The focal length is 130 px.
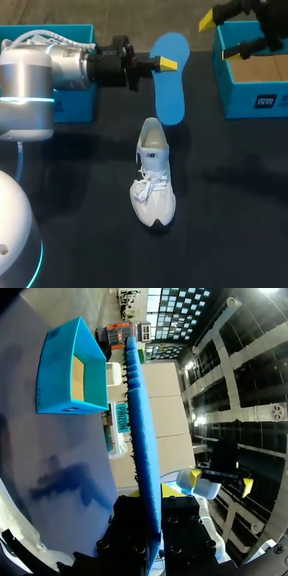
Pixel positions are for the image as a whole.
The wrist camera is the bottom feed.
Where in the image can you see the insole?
(143,438)

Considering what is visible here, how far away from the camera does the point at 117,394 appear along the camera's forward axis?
235.8 cm

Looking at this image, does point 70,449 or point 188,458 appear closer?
point 70,449

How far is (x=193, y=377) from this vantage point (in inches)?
248.08

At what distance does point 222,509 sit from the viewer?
470.8 centimetres

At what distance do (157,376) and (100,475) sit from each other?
2252 millimetres

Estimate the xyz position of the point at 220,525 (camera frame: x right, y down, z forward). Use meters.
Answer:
(3.851, 4.955, 4.355)

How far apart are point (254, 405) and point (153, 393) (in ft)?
11.80

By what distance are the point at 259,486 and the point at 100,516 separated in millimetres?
5329

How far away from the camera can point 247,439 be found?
11.956 feet

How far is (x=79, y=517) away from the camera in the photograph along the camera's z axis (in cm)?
37.7

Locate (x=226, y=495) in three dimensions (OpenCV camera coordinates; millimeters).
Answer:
(3721, 2911, 4343)

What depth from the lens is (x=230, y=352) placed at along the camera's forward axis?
11.177ft

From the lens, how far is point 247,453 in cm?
365.3

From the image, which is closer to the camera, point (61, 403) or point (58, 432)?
point (61, 403)

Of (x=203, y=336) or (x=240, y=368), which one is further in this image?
(x=203, y=336)

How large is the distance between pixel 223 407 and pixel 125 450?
4767mm

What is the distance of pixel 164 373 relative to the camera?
96.03 inches
